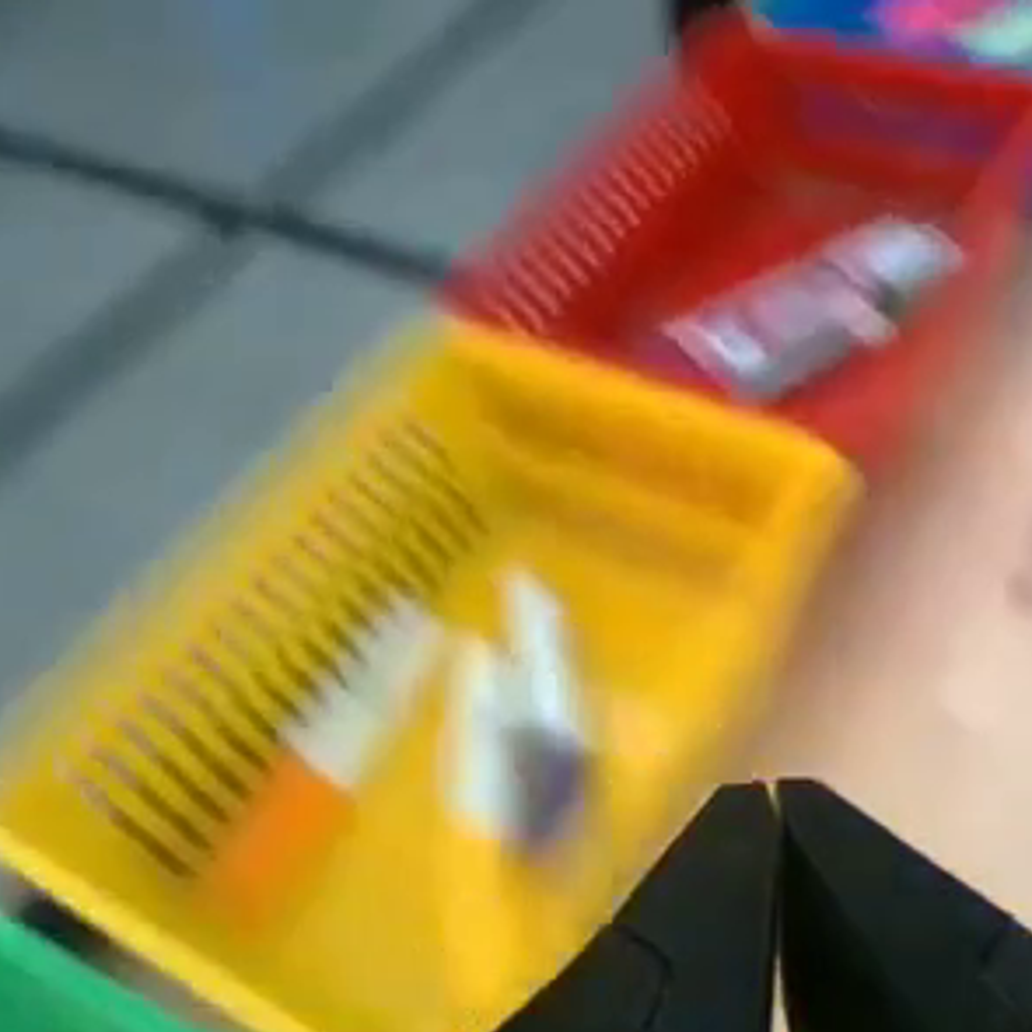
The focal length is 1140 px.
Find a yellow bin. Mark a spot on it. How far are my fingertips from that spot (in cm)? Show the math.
Where the fingertips would meet: at (780, 838), depth: about 11.0 cm
Yellow bin: at (502, 456), depth: about 29.1 cm
Ahead = object depth - fingertip depth = 29.1 - 11.0 = 18.1 cm
Right of the fingertips: about -5.5 cm
Down from the fingertips: about -6.6 cm
Straight-line distance = sqrt(ahead^2 + right^2 + down^2) = sqrt(18.1^2 + (-5.5)^2 + (-6.6)^2) = 20.0 cm
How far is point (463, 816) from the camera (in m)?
0.253
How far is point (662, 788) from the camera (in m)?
0.214
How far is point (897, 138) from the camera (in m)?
0.345
